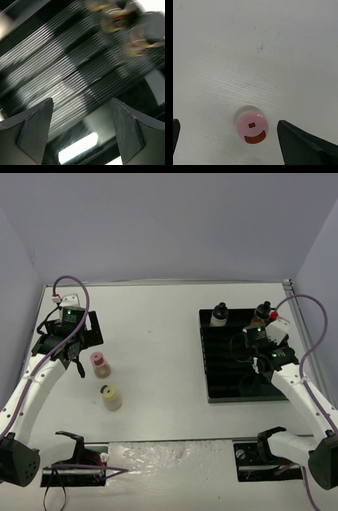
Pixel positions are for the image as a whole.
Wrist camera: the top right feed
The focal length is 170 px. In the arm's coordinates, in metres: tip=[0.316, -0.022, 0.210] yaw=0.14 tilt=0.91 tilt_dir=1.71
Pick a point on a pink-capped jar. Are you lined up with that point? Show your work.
Pink-capped jar: pixel (251, 128)
Going straight down, the gripper lands at: (231, 115)
Gap right in the image ≈ 0.031 m
Gap up in the image ≈ -0.015 m
Image right, in the arm's axes = (cos(yaw), sin(yaw)) = (cos(0.14), sin(0.14)) = (0.990, 0.140)
Image up, in the arm's axes = (-sin(yaw), cos(yaw)) = (-0.140, 0.990)
Move = gap right * image right + gap up * image up = 0.031 * (0.990, 0.140) + (-0.015) * (-0.140, 0.990) = (0.033, -0.011) m
Goal = tip + move = (0.316, -0.022) + (0.033, -0.011) = (0.349, -0.033) m
Distance to move = sqrt(0.033^2 + (-0.011)^2) = 0.035 m
Lined up (within 0.02 m)? 0.035 >= 0.02, so no
